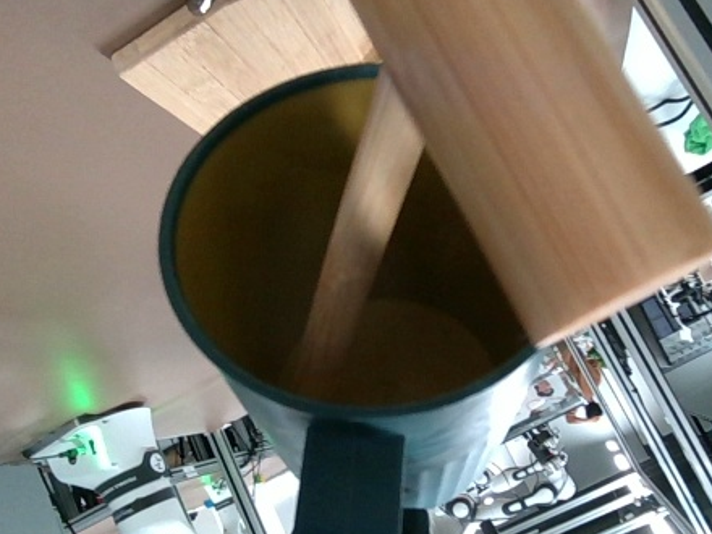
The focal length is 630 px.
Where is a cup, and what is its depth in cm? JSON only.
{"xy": [436, 374], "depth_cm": 18.0}
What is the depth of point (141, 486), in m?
1.10
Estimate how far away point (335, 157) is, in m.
0.15
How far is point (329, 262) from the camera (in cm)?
11.5
